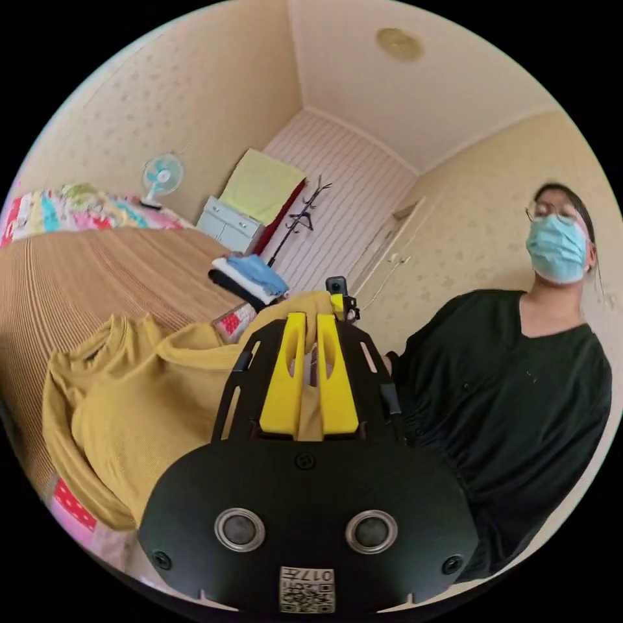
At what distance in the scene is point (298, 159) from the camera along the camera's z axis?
2.218 meters

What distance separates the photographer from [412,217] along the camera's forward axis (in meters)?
1.661

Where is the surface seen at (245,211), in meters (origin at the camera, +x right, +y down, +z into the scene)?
(-0.957, -1.469, 2.194)

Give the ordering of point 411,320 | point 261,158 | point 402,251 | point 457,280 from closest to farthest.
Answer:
point 457,280
point 411,320
point 402,251
point 261,158

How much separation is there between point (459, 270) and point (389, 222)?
2.238 meters

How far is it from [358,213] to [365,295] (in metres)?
1.589

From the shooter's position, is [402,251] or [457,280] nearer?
[457,280]

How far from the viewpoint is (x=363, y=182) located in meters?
2.331

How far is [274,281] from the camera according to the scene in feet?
3.157

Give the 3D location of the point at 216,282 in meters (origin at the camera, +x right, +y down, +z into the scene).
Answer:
(-0.473, -0.166, 0.802)

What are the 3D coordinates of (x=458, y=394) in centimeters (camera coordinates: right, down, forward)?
(20.8, 11.2, 20.2)

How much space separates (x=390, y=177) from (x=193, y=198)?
2918 millimetres

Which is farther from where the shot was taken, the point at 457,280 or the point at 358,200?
the point at 358,200

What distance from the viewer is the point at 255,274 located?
891mm

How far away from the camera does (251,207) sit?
2.185m

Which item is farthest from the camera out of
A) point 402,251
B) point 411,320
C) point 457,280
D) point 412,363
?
point 402,251

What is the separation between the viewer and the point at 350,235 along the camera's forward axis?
2.612 meters

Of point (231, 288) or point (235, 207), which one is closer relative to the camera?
point (231, 288)

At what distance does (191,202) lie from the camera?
176.5 centimetres

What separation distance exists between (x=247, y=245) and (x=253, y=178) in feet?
3.272

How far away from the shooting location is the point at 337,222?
254.4cm

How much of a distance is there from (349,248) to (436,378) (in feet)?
8.875

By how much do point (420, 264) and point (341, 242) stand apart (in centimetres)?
178.6
